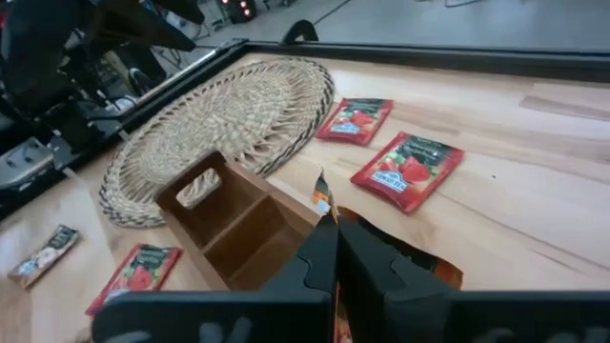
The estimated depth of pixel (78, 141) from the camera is 53 centimetres.
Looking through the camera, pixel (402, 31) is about 251 centimetres away.
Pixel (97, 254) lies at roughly 34 centimetres from the camera.
